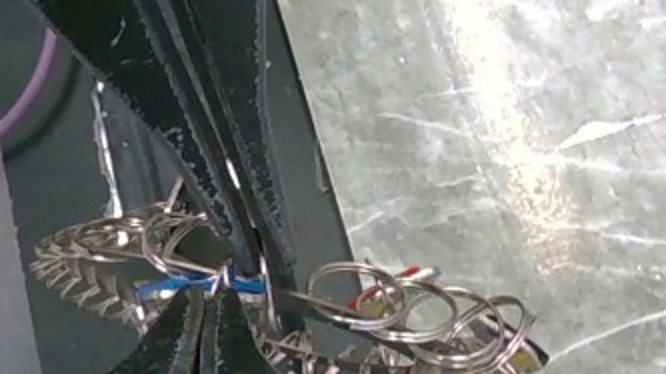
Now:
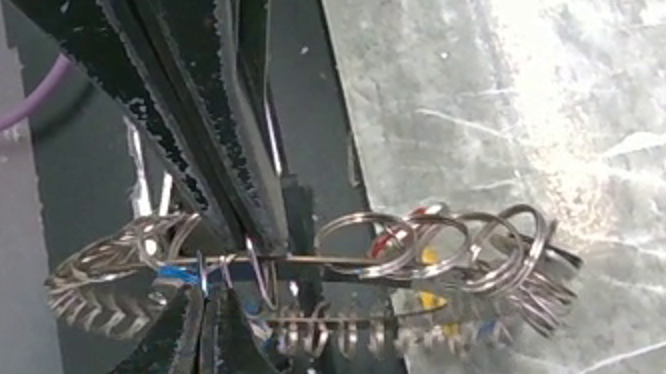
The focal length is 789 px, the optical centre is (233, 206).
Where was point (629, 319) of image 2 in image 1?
[595, 301]
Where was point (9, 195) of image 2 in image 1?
out of view
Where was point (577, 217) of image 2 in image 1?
[538, 207]
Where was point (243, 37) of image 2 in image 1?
moved
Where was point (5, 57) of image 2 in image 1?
out of view
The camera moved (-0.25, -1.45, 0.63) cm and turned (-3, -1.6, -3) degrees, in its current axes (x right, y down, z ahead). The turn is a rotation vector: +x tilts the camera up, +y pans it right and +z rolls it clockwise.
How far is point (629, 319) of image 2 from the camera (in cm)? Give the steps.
Match in image 1: (595, 301)
Lens distortion: small
With the camera's turn undone = (595, 301) rotated by (3, 1.6, 3) degrees = (615, 280)
Shift in y = 280 - 319 = -39 px
Pixels from centre = 280 - 206 = 74 px
Depth = (focal length · move down - pixels from centre · move ahead) / shift = (789 · (-1.45) - 74 · 0.63) / (-39) = (-1144.05 - 46.62) / (-39) = -1190.67 / (-39) = 30.5 cm
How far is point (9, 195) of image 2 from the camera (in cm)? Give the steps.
Match in image 1: out of view, so can't triangulate
Estimated depth ≈ 39.7 cm
